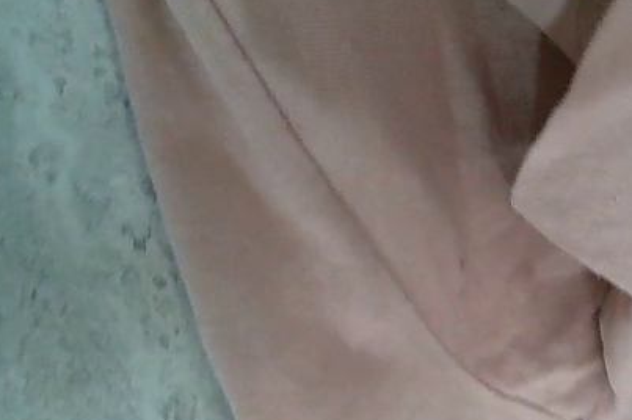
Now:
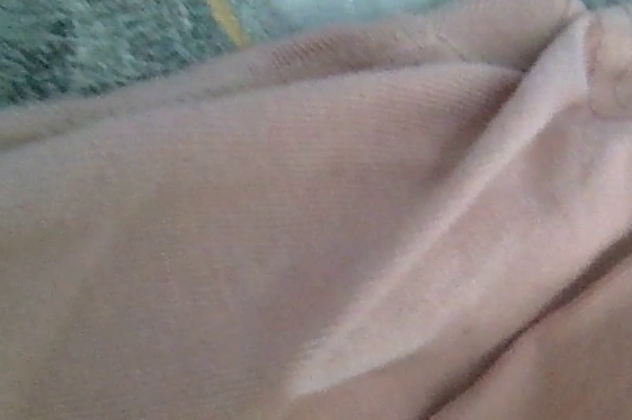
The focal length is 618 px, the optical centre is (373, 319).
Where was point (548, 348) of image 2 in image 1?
out of view
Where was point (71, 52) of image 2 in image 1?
out of view
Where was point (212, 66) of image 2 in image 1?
out of view
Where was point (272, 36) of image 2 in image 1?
out of view
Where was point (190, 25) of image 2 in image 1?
out of view
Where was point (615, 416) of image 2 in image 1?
out of view
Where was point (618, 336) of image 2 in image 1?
out of view
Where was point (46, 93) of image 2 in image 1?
out of view
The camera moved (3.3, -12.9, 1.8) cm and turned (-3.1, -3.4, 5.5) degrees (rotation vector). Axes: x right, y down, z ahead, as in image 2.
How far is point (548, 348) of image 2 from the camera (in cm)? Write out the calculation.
Same point in image 1: out of view, so can't triangulate
Depth: about 11.0 cm
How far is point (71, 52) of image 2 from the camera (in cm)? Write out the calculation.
Same point in image 1: out of view, so can't triangulate
Depth: about 6.7 cm
